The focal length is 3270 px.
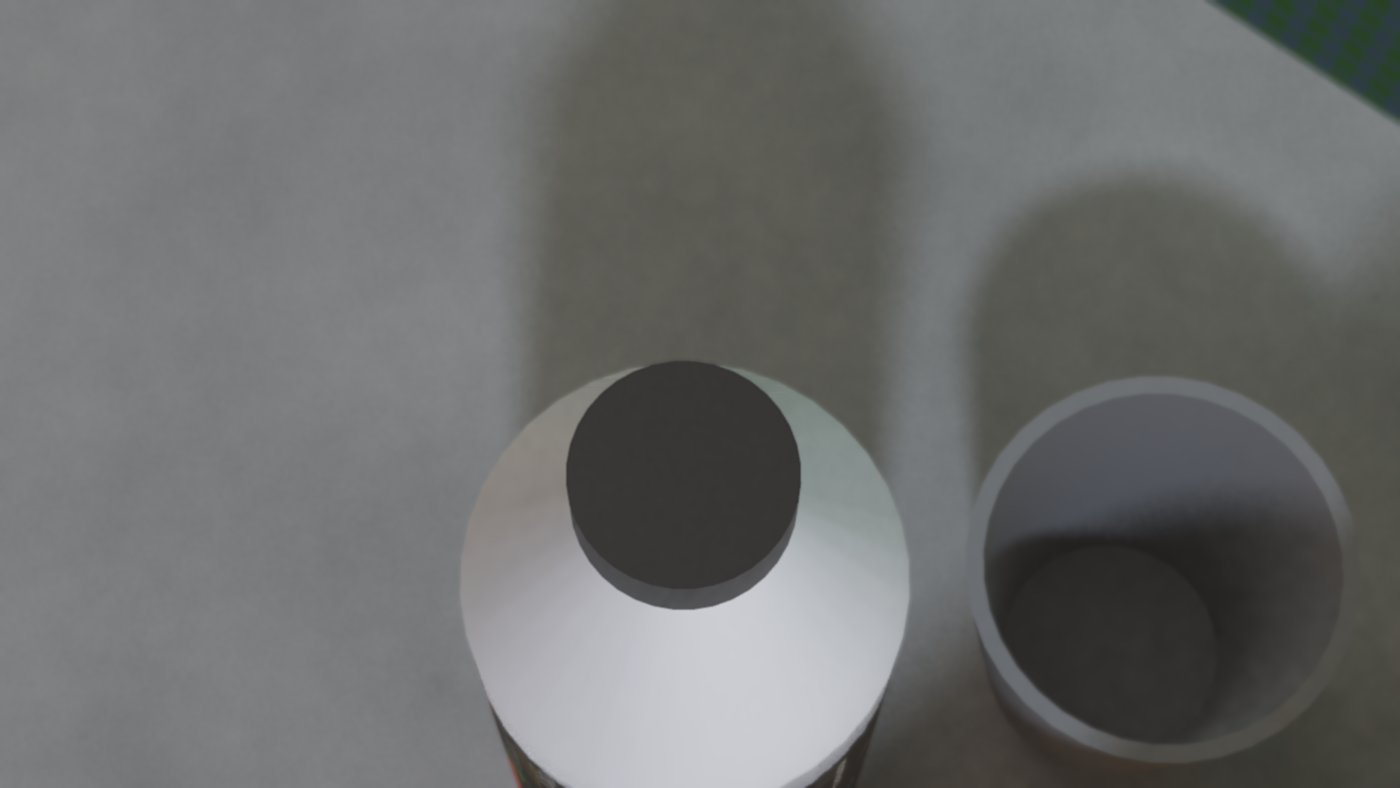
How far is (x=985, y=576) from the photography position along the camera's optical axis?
551mm

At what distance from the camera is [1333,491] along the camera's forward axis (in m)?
0.549

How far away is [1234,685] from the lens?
0.596 m

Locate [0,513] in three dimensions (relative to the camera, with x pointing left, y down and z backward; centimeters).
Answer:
(13.4, 2.3, -62.7)

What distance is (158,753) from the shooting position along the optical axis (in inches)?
24.19

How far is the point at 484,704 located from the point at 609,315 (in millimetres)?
80

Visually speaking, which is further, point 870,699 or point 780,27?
point 780,27

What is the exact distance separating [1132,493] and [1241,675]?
0.126 feet

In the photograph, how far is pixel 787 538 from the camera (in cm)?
42.1

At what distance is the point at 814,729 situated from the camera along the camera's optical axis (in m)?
0.464

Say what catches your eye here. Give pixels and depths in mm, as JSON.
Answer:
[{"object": "bottle", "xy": [685, 587], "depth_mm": 412}]

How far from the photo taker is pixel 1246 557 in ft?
1.936

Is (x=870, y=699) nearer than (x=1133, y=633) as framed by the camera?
Yes

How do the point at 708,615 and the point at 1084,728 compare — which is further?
the point at 1084,728

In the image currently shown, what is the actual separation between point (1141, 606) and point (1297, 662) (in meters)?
0.064

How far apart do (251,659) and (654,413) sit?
22.1cm

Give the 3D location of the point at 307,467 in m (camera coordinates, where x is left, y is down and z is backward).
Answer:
(0.075, 0.014, -0.629)

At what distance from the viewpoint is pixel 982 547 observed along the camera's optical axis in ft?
1.793
